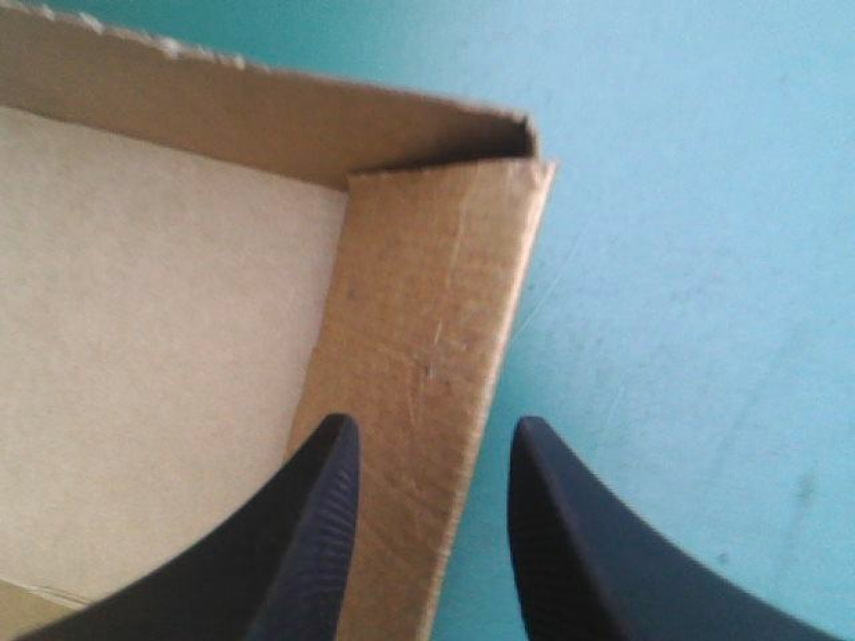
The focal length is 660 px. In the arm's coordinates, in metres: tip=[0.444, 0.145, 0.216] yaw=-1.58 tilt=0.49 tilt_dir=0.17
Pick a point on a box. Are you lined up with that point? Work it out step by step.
Box: at (250, 250)
Where the gripper would land: (441, 448)
Gap right in the picture ≈ -0.080 m
Gap up in the picture ≈ 0.060 m
Picture right, in the arm's axes = (cos(yaw), sin(yaw)) = (cos(-1.58), sin(-1.58)) = (-0.009, -1.000)
Picture up, in the arm's axes = (-sin(yaw), cos(yaw)) = (1.000, -0.009)
Move = gap right * picture right + gap up * picture up = -0.080 * (-0.009, -1.000) + 0.060 * (1.000, -0.009) = (0.061, 0.079) m
Target = tip + move = (0.444, 0.145) + (0.061, 0.079) = (0.505, 0.224) m
Length of the move = sqrt(0.061^2 + 0.079^2) = 0.100 m
Lined up (within 0.02 m)? 0.100 >= 0.02, so no
